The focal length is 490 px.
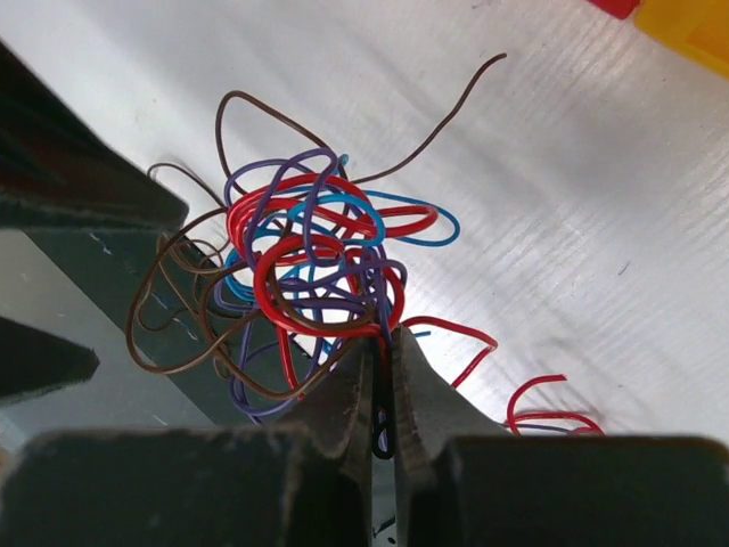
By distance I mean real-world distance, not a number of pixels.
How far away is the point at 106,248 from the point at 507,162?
0.30 m

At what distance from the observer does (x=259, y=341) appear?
1.083 ft

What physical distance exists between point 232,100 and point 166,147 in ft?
0.21

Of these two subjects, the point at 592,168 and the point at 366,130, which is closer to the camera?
the point at 592,168

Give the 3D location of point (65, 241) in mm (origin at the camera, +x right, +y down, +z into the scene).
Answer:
(-237, -26, 395)

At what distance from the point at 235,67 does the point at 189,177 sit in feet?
0.25

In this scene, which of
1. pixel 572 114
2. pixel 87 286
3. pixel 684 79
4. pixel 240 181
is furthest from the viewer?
pixel 87 286

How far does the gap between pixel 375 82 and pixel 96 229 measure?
137mm

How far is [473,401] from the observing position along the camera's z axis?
0.26m

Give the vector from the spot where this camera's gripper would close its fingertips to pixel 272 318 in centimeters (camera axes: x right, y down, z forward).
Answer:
(-2.8, -0.7, -2.3)

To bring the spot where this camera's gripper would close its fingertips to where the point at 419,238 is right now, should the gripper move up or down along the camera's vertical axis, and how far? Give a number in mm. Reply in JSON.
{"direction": "up", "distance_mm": 35}

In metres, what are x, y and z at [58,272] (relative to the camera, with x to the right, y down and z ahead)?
(-0.258, -0.001, 0.420)

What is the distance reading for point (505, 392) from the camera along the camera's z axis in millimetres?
248

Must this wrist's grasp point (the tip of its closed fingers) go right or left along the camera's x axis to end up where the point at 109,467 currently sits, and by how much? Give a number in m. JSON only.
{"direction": "left", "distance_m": 0.021}

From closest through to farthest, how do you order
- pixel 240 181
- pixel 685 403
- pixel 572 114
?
pixel 572 114
pixel 685 403
pixel 240 181

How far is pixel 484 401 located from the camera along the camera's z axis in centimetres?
25.7

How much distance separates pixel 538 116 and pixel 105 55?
25.3cm

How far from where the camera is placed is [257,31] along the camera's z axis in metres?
0.24

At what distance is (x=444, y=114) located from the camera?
209 millimetres

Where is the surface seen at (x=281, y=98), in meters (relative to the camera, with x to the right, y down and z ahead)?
(-0.042, -0.087, 0.246)

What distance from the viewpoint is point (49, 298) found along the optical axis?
0.45m

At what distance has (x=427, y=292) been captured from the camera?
248mm

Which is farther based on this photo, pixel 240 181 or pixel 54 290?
pixel 54 290

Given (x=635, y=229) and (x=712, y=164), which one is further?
(x=635, y=229)

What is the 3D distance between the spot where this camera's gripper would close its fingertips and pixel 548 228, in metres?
0.10

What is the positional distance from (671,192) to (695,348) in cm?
6.7

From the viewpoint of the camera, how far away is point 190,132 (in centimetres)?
28.4
